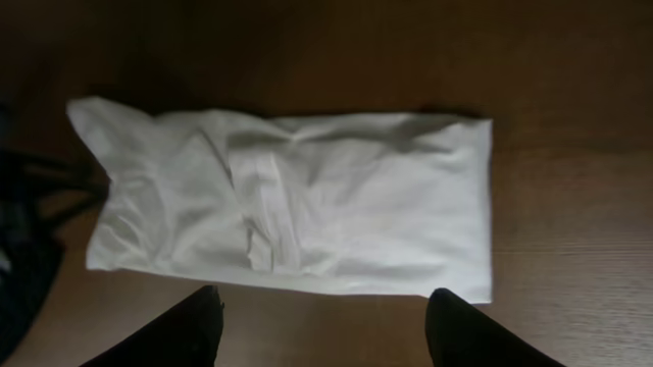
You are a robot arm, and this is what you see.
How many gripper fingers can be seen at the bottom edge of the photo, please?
There are two gripper fingers visible.

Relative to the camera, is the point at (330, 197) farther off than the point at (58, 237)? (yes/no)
No

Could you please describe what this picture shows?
A partly folded white piece of fabric lies on a brown wooden surface, with two dark gripper fingers at the bottom edge and some dark, blurry objects at the left.

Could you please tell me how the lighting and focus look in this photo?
Dim and somewhat blurry.

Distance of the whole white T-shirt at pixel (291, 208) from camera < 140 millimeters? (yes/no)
No

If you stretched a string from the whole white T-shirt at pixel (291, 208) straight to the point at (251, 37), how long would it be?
178 millimeters

